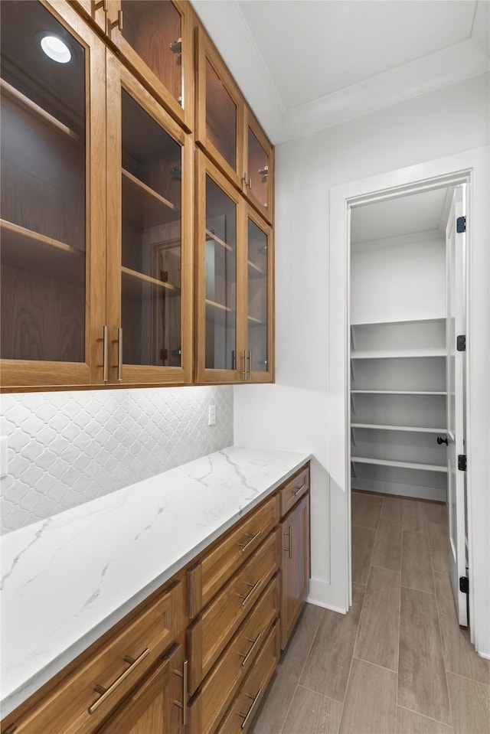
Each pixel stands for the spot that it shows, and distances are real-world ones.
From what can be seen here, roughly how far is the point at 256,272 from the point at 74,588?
165 centimetres

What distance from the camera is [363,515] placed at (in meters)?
3.31

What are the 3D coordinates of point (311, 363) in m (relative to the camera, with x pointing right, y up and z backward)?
(0.40, 0.02, -2.09)

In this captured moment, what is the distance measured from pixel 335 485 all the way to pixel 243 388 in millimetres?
818

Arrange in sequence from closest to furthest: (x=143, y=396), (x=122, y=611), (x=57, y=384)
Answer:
(x=122, y=611), (x=57, y=384), (x=143, y=396)

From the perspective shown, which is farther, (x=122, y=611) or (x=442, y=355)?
(x=442, y=355)

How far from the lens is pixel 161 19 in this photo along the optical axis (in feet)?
4.07

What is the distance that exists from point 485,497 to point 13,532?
199 centimetres

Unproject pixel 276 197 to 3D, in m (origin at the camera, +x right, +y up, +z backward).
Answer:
(0.20, 1.07, -2.22)

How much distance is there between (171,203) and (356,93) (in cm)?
143

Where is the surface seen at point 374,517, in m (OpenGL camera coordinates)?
(1.21, -1.40, -3.27)

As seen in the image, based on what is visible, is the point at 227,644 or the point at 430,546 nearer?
the point at 227,644

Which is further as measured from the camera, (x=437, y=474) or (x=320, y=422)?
(x=437, y=474)

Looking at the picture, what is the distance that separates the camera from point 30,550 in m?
0.95

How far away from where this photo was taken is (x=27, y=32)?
0.81 m

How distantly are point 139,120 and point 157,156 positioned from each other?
0.11 meters

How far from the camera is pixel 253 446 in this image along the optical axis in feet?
7.42

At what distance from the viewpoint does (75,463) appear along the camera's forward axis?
1.24m

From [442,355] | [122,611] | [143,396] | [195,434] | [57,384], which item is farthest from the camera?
[442,355]

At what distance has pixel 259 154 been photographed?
2.03 meters

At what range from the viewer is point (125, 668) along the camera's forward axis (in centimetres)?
73

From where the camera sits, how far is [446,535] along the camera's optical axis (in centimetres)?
290

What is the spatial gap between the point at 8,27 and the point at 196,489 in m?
1.45
